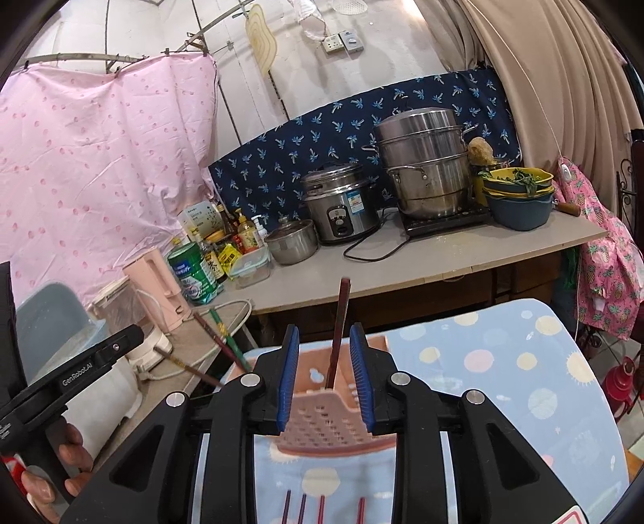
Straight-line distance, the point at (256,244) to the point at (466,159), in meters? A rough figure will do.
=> Roughly 0.86 meters in a straight line.
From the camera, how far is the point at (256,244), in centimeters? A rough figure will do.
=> Its depth is about 104 centimeters.
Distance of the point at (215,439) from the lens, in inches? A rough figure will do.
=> Depth: 2 inches.
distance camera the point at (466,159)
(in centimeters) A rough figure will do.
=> It's roughly 60 centimeters from the lens.
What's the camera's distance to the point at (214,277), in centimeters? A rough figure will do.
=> About 86 centimeters from the camera.
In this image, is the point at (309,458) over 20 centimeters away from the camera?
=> Yes.
